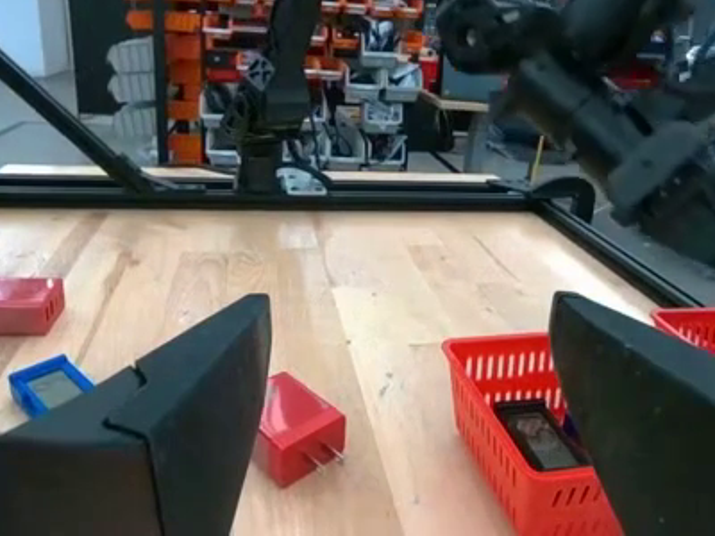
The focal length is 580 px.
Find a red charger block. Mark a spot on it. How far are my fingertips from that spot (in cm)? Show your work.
Where the fingertips would meet: at (409, 314), depth ≈ 10.9 cm
Red charger block: at (301, 438), depth ≈ 30.6 cm
Forward = object depth - fingertip depth = 30.6 - 10.9 = 19.7 cm
Right of the fingertips ≈ -3.8 cm
Down from the fingertips ≈ 10.0 cm
Total distance = sqrt(forward^2 + right^2 + down^2) = sqrt(19.7^2 + (-3.8)^2 + 10.0^2) = 22.4 cm
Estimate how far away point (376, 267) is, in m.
0.58
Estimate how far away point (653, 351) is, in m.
0.08
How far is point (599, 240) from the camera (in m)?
0.66
